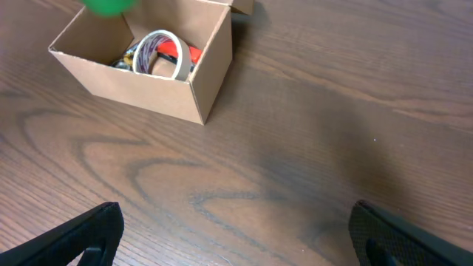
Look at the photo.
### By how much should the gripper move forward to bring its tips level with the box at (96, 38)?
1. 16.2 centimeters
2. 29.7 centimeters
2

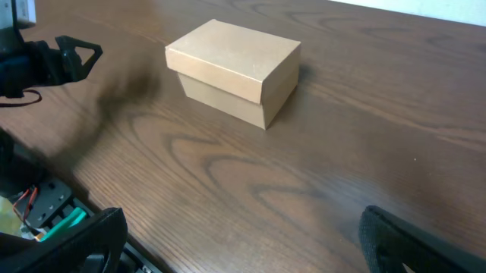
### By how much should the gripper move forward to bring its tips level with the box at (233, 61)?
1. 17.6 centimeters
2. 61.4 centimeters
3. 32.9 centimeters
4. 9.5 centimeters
3

